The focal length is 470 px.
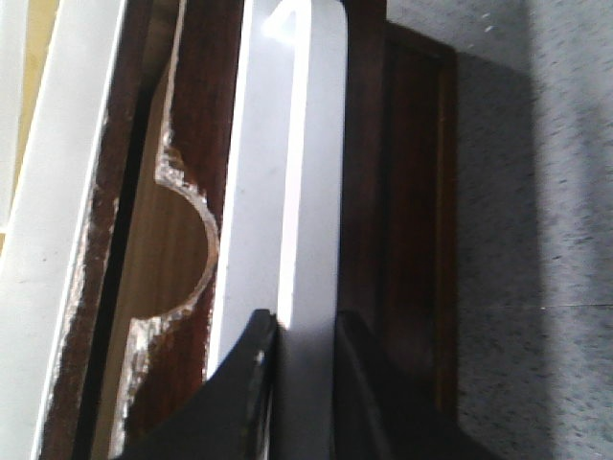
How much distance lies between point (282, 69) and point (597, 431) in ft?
0.65

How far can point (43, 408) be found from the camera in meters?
0.19

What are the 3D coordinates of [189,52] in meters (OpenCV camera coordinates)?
(-0.030, -0.041, 0.123)

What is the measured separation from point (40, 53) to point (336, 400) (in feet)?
0.70

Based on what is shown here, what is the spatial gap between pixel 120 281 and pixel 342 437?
154 millimetres

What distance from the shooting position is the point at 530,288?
241 millimetres

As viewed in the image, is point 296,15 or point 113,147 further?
point 113,147

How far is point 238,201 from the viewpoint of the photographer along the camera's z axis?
11.6cm

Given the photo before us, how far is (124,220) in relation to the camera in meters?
0.22

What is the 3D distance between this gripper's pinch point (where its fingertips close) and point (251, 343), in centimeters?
2.6

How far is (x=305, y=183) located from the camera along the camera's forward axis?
10.5cm

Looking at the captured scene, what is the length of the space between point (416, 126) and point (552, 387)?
0.16 metres

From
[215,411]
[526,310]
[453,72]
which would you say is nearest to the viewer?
[215,411]

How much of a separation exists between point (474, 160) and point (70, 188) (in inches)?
8.80

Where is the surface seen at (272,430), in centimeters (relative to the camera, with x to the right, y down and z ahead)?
(-0.7, 4.3, 9.3)

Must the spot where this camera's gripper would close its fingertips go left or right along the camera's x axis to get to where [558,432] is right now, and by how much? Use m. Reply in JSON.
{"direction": "right", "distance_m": 0.114}

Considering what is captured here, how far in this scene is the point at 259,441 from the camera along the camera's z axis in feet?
0.24

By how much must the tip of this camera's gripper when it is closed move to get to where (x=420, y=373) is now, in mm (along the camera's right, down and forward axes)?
(63, 57, 147)

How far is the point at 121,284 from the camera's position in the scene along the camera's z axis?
22.0 centimetres

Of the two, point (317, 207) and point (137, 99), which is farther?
point (137, 99)

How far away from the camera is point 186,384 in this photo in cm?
10.4

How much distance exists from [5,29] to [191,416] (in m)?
0.22

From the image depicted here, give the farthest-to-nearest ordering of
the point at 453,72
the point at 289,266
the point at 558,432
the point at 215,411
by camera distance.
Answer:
the point at 453,72
the point at 558,432
the point at 289,266
the point at 215,411

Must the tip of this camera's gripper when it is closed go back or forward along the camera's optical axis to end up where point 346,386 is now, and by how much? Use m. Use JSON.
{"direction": "back", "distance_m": 0.026}

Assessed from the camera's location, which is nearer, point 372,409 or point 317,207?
point 372,409

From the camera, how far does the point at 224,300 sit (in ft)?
0.36

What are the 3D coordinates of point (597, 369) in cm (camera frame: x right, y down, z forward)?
(12.5, 6.8, 20.5)
